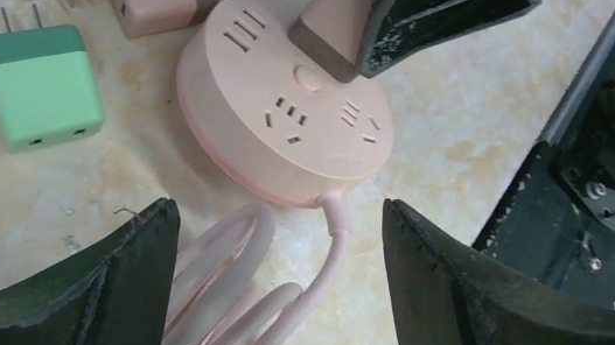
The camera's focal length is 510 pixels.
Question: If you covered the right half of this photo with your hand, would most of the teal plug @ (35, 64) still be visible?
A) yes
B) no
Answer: A

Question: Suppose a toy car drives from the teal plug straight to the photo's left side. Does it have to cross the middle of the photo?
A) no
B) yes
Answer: A

